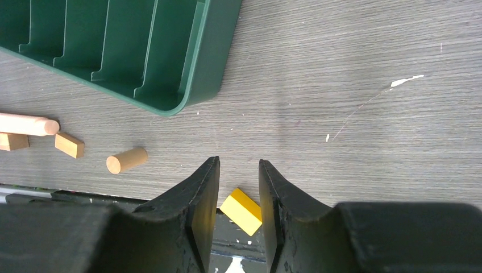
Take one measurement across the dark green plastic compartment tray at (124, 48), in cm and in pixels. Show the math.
Actual size ~ 23.8 cm
Edges: (23, 58), (227, 58)
Size in pixels = 227 - 23 = 204 px
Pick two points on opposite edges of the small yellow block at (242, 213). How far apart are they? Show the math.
Actual size ~ 3.3 cm
Edges: (235, 222), (253, 201)
Size in pixels = sqrt((253 - 235)**2 + (222 - 201)**2) = 28 px
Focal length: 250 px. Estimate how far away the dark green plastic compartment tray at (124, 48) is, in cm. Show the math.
Distance = focal length * actual size / size in pixels = 250 * 23.8 / 204 = 29.2 cm
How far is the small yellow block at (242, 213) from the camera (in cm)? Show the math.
Distance = focal length * actual size / size in pixels = 250 * 3.3 / 28 = 29.5 cm
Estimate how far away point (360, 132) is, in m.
0.252
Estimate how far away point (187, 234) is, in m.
0.068
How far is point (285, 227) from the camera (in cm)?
6.1
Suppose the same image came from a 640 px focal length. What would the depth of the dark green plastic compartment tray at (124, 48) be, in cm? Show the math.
Distance = focal length * actual size / size in pixels = 640 * 23.8 / 204 = 74.7 cm
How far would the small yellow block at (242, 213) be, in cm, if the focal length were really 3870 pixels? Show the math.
Distance = focal length * actual size / size in pixels = 3870 * 3.3 / 28 = 456.1 cm
